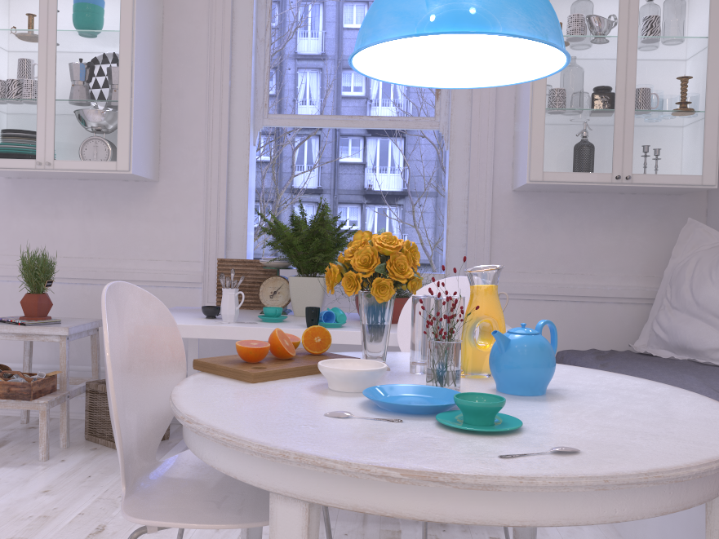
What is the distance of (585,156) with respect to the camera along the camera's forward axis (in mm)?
3215

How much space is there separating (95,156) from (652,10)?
257cm

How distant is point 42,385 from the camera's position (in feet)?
9.92

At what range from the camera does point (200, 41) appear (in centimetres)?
367

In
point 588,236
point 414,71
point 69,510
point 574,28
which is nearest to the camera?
point 414,71

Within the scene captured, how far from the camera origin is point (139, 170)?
3.42 m

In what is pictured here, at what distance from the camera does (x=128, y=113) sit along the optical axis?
3297 mm

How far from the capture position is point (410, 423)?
124cm

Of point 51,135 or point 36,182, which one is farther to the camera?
point 36,182

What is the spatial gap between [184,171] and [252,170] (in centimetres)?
36

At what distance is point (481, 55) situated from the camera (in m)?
2.12

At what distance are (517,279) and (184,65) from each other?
2011mm

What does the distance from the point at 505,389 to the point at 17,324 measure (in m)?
2.47

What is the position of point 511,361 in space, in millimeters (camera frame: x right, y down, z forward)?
(313, 190, 1504)

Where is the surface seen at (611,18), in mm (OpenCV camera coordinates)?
(1104, -1101, 3193)

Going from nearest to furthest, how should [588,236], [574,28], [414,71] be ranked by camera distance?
[414,71]
[574,28]
[588,236]

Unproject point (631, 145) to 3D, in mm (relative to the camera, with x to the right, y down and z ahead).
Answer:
(1192, -544, 3203)

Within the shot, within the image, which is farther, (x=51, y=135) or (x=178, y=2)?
(x=178, y=2)

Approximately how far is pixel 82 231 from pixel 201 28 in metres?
1.21

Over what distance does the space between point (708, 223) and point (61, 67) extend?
3165 millimetres

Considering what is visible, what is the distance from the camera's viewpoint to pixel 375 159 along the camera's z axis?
6.98 metres

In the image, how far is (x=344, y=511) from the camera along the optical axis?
2541 mm
